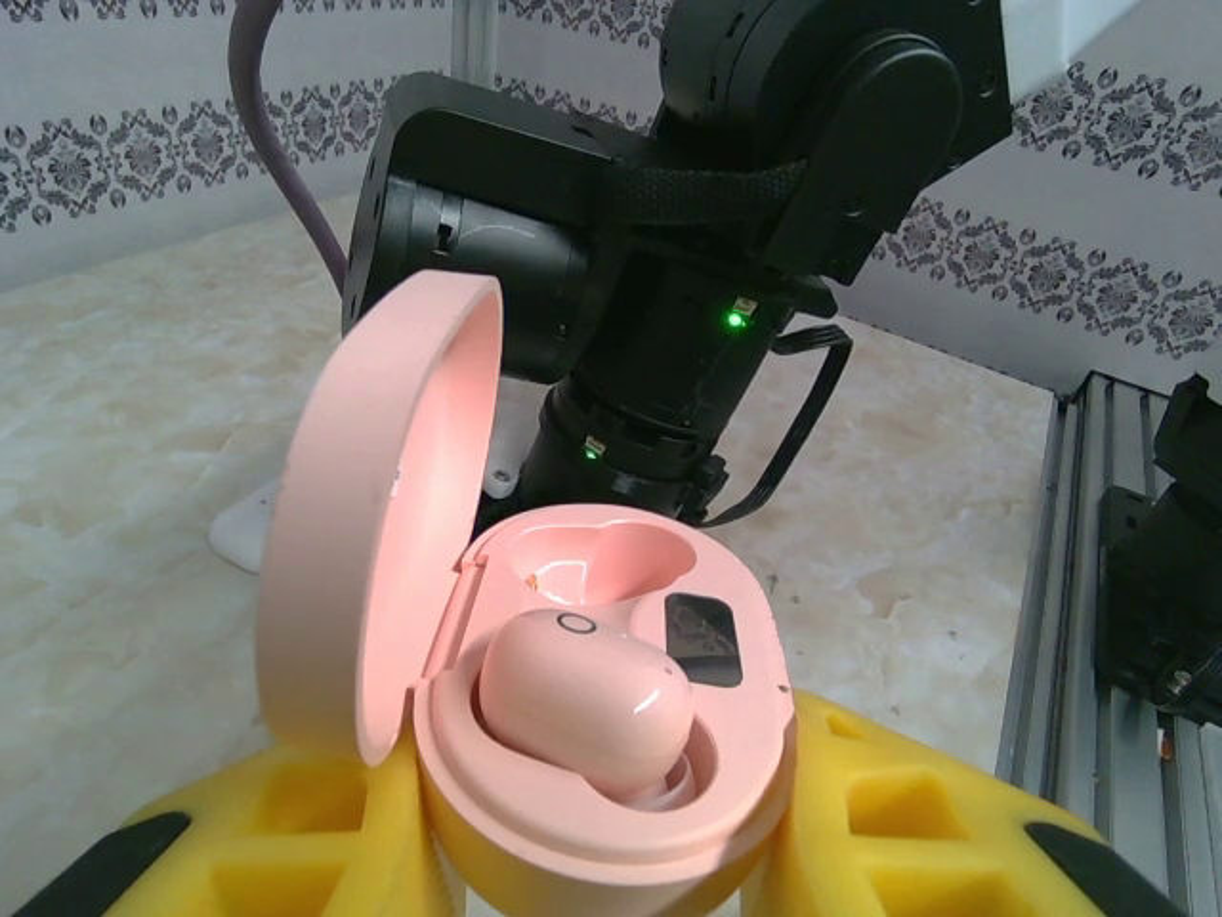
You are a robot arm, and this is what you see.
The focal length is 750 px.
Toward the pink charging case near (363,591): must the seated earbud shift left or right in the frame?
A. left
B. right
Answer:
A
With the seated earbud as reference, choose right or left: where is the lid in the image?
A. right
B. left
Answer:
B
Looking at this image, is the seated earbud too wide for a gripper whose fingers open to 0.94 inches?
A. Yes
B. No
Answer:
B
To place the lid at the seated earbud, would a person move it down or up in the picture?
A. down
B. up
Answer:
A
